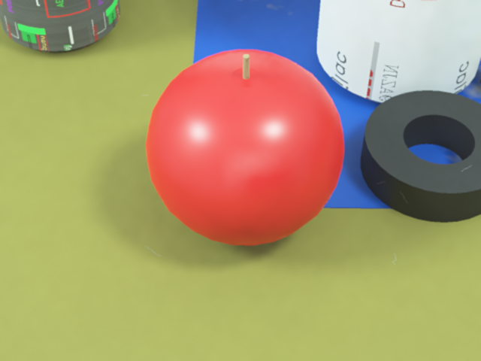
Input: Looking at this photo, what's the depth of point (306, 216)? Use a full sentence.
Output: Point (306, 216) sits 13.3 inches from the camera.
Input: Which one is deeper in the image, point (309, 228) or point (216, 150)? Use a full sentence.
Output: Seen from the camera, of point (216, 150) and point (309, 228) the further one is point (309, 228).
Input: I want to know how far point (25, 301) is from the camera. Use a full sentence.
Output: Point (25, 301) sits 13.7 inches from the camera.
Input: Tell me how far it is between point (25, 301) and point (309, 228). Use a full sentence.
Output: The real-world distance between point (25, 301) and point (309, 228) is approximately 4.9 inches.
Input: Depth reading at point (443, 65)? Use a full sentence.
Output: Looking through the camera, point (443, 65) is about 16.0 inches away.
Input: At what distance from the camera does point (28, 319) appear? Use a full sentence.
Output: The range from the camera to point (28, 319) is 13.5 inches.
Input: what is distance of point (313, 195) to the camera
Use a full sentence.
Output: The range from the camera to point (313, 195) is 13.0 inches.
